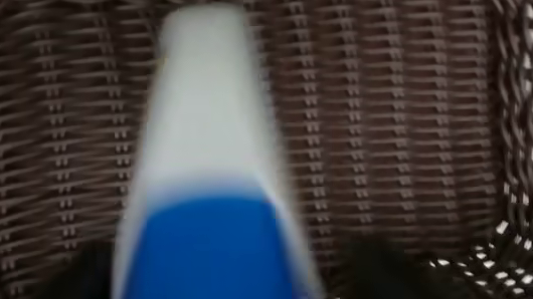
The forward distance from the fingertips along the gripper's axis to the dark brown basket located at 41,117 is 12.5 centimetres.
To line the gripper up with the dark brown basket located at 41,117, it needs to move 7.4 centimetres left.
